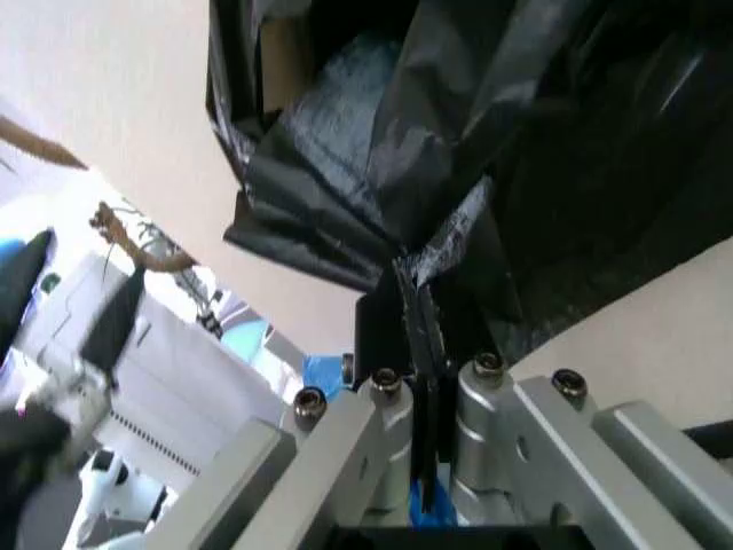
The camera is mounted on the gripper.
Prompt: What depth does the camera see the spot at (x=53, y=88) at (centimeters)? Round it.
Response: 55

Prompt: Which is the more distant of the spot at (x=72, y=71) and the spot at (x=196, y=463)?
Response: spot at (x=196, y=463)

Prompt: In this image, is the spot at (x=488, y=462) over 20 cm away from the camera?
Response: no

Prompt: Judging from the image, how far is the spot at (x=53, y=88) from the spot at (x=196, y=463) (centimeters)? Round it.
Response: 81

